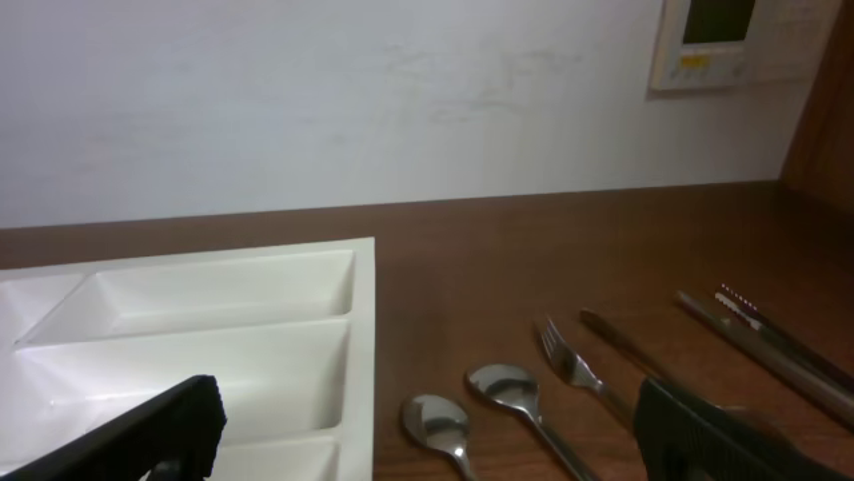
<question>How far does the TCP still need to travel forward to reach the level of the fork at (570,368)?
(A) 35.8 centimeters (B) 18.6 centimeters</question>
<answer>(B) 18.6 centimeters</answer>
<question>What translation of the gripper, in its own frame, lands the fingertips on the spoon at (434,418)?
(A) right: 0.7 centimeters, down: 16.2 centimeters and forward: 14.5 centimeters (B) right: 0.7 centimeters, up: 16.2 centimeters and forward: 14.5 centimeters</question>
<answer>(A) right: 0.7 centimeters, down: 16.2 centimeters and forward: 14.5 centimeters</answer>
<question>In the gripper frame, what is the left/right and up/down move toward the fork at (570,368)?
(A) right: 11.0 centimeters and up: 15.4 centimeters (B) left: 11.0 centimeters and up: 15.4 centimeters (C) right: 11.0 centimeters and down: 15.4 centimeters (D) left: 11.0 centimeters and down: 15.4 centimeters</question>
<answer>(C) right: 11.0 centimeters and down: 15.4 centimeters</answer>
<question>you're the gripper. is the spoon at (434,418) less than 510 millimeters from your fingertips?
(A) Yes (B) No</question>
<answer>(A) Yes</answer>
